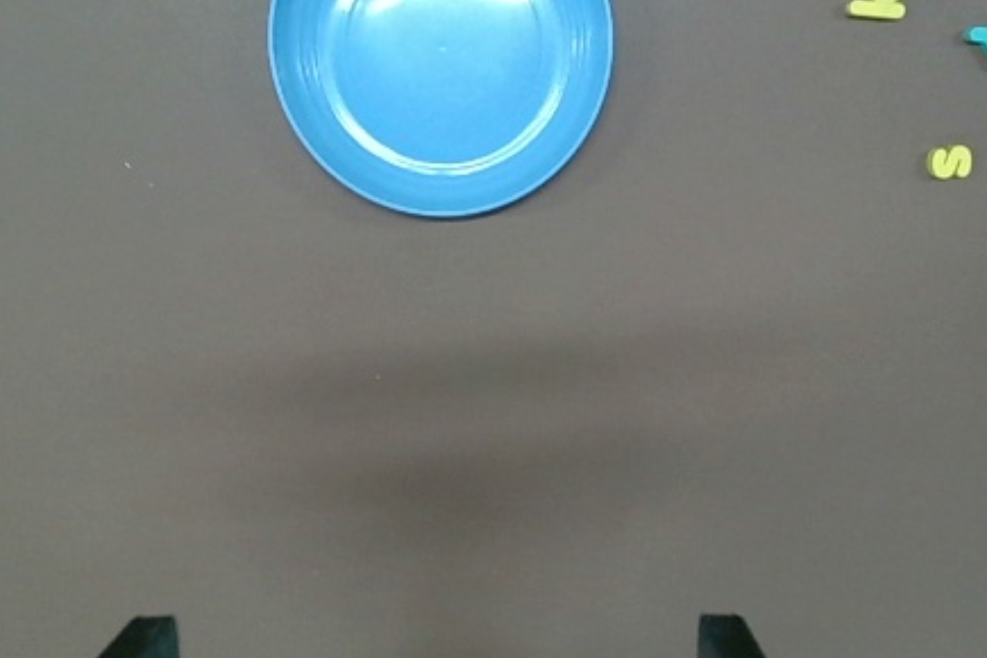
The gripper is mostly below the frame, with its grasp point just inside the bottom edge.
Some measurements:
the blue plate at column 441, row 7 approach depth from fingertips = 0.368 m
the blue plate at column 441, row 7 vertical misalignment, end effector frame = up: 0.203 m
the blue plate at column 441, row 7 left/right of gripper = left
